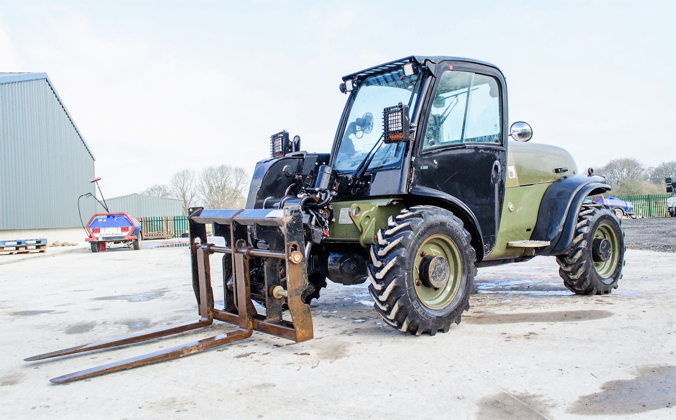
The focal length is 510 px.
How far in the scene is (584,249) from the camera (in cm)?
633

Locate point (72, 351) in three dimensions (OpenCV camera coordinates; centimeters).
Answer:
(-220, 117, 422)

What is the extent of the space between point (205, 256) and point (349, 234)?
1442 mm

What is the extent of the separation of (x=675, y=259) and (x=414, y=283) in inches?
327

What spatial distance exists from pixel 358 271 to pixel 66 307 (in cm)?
428

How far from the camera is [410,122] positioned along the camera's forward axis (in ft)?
15.7

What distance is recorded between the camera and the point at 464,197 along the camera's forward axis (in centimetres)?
535

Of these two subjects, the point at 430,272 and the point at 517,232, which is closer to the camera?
the point at 430,272

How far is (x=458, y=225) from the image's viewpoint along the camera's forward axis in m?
4.85

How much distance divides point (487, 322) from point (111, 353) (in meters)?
3.53

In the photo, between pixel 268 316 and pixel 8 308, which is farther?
pixel 8 308

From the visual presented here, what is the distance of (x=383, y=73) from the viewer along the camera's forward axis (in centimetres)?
555

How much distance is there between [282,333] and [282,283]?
0.77 metres

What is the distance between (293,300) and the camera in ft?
13.4

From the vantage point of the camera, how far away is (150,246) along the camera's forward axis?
22.2m

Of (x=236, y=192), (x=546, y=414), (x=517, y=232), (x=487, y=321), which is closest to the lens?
(x=546, y=414)

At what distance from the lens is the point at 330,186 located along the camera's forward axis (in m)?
5.29

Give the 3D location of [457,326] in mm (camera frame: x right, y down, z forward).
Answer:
(1161, 1134, 4977)

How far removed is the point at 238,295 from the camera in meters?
4.58

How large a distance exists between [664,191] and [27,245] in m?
54.4

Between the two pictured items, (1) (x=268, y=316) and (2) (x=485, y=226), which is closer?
(1) (x=268, y=316)

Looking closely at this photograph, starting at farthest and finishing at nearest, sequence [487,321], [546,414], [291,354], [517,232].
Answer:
1. [517,232]
2. [487,321]
3. [291,354]
4. [546,414]

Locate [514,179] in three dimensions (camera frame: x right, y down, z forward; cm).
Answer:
(211, -36, 611)
